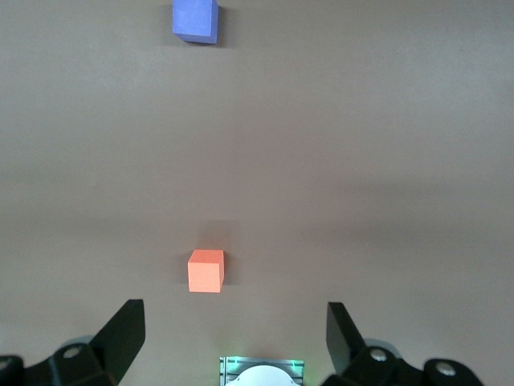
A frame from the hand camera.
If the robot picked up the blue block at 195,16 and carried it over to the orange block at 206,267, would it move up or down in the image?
Down

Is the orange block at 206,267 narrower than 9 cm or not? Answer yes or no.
Yes

